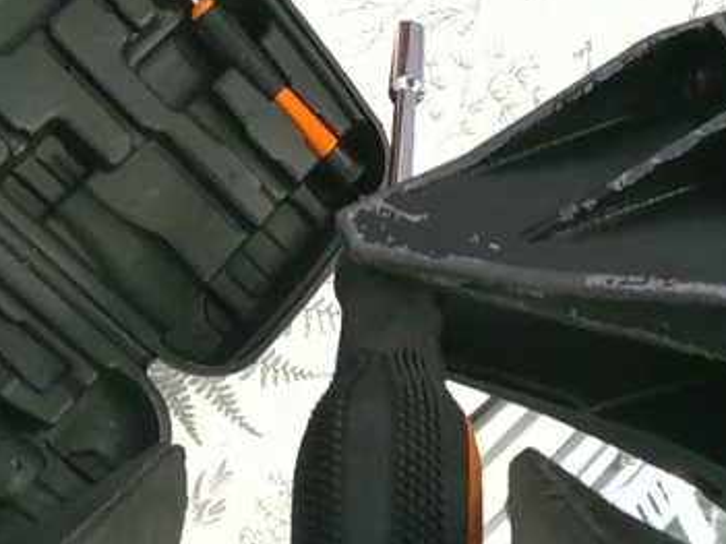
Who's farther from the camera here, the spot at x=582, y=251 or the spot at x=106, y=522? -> the spot at x=582, y=251
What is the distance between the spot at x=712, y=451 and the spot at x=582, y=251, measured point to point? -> 4.9 cm
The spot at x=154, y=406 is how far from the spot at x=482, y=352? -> 16.3 cm
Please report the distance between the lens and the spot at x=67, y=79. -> 29.9 cm
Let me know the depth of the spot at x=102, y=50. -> 30.8 cm
